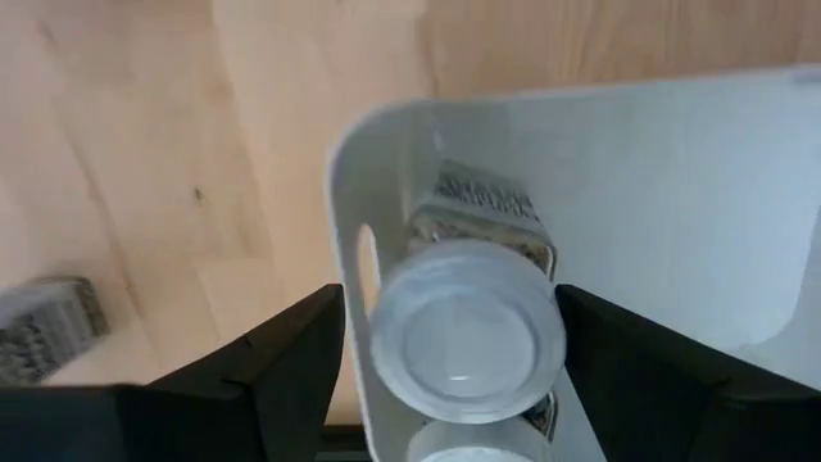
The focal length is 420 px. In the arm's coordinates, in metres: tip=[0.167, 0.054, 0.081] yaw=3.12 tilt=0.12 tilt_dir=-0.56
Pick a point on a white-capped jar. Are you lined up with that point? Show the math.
White-capped jar: pixel (468, 329)
Spot straight below the gripper: (452, 307)
Gap right in the image ≈ 0.004 m
Gap up in the image ≈ 0.005 m, after correcting for the viewing angle (in raw pixels, the point is below the landing spot)
Image right, in the arm's axes = (cos(yaw), sin(yaw)) = (cos(3.12), sin(3.12)) = (-1.000, 0.022)
Image up, in the arm's axes = (-sin(yaw), cos(yaw)) = (-0.022, -1.000)
Move = gap right × image right + gap up × image up = 0.004 × (-1.000, 0.022) + 0.005 × (-0.022, -1.000) = (-0.004, -0.005) m
New position = tip + move = (0.167, 0.054) + (-0.004, -0.005) = (0.163, 0.049) m
Distance to move = √((-0.004)² + (-0.005)²) = 0.006 m
Lined up (within 0.02 m)? 0.006 < 0.02, so yes
